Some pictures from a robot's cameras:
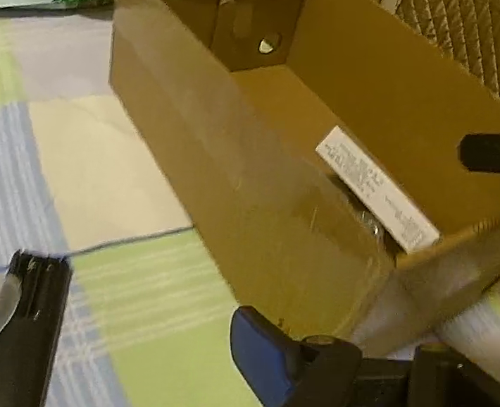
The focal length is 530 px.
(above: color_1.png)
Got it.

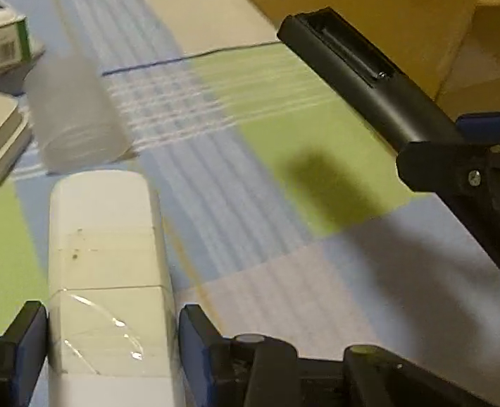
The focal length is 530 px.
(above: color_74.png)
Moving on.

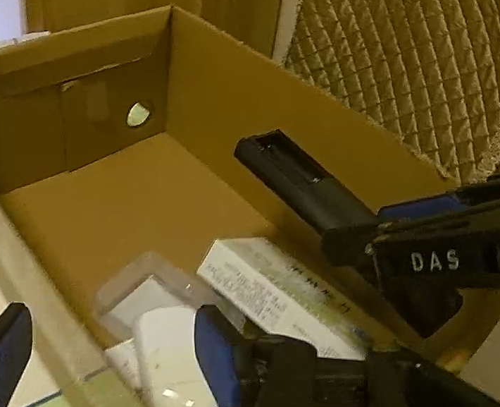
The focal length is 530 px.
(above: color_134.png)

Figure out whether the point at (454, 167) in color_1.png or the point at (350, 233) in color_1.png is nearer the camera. The point at (350, 233) in color_1.png
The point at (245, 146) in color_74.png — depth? 32.8 centimeters
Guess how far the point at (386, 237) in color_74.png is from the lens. 30.5 centimeters
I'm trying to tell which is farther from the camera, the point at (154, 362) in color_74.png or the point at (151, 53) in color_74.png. The point at (151, 53) in color_74.png
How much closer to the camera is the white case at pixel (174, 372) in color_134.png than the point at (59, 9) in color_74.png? 12.5 centimeters
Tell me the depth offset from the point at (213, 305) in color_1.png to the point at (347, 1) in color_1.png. 13.5 centimeters
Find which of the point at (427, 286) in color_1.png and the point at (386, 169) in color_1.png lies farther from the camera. The point at (386, 169) in color_1.png
